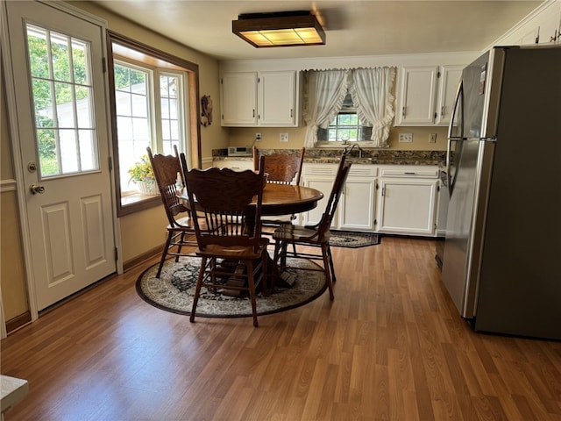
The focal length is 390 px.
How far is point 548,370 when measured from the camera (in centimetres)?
202

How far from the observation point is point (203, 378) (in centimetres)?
192

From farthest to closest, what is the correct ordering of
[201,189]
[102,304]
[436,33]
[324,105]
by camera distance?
[324,105] → [436,33] → [102,304] → [201,189]

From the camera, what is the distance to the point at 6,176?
7.37 ft

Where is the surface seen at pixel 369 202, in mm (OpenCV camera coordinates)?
(1057, -99, 4609)

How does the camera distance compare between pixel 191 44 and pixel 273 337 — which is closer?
pixel 273 337

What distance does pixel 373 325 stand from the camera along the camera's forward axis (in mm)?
2486

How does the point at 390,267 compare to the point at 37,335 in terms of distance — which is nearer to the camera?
the point at 37,335

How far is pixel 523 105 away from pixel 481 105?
8.4 inches

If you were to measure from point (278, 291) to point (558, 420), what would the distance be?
180cm

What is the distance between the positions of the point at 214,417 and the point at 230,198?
1125 millimetres

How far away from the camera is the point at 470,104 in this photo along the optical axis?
251 cm

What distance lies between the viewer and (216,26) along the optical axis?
3.41 meters

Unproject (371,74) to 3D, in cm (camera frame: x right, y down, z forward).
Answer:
(113, -170, 485)

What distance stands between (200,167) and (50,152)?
7.21 feet

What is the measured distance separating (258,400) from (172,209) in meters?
1.86

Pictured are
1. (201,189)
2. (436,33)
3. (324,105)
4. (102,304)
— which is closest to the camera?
(201,189)

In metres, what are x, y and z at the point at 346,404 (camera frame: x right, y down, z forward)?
(0.30, 0.88, 1.75)

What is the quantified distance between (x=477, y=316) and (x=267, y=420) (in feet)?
4.87

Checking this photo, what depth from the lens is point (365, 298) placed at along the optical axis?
9.50ft

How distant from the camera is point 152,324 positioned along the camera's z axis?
2467 millimetres

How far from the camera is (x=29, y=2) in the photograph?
7.63ft

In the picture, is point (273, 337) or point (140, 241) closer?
point (273, 337)
